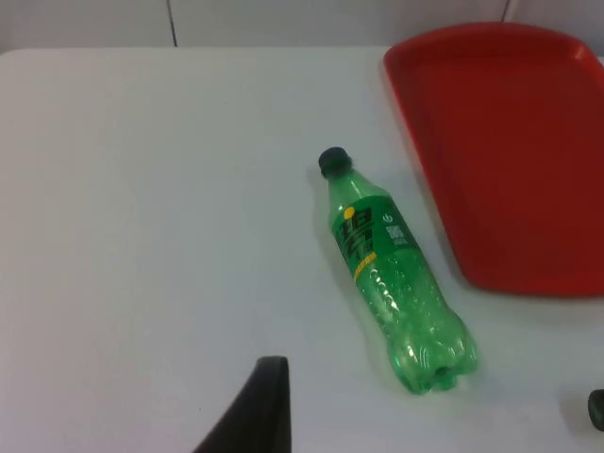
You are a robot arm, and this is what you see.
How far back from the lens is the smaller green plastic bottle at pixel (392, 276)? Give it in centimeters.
Estimated at 44.6cm.
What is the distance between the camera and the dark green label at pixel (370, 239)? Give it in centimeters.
The depth is 46.1cm.
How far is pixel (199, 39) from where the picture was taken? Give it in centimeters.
It's 68.7cm away.
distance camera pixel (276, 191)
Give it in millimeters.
It's about 564mm away.
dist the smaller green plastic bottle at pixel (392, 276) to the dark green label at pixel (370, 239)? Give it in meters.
About 0.035m apart.
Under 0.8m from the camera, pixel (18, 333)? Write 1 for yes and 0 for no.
1
